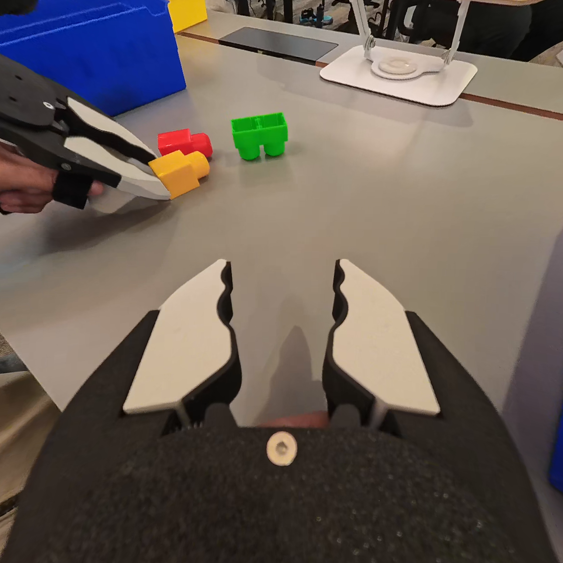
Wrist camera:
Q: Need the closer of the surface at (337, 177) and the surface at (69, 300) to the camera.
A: surface at (69, 300)
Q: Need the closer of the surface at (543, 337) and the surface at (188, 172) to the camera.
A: surface at (543, 337)
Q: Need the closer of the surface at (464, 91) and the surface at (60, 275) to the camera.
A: surface at (60, 275)
